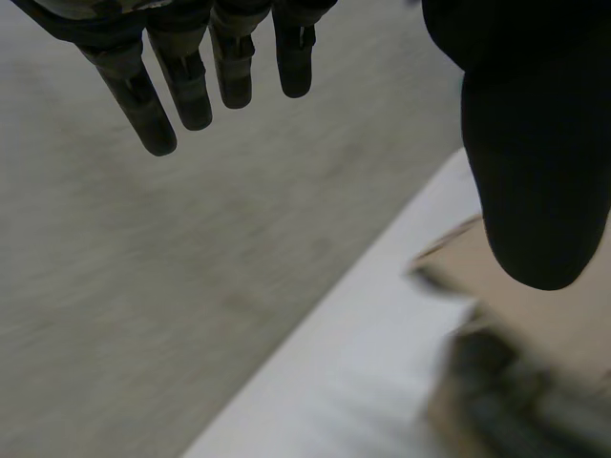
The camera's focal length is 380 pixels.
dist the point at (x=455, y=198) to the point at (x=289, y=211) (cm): 28
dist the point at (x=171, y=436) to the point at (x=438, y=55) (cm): 93
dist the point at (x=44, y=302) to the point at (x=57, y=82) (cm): 32
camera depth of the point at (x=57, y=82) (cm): 54
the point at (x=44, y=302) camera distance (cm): 50
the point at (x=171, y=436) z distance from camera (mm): 533
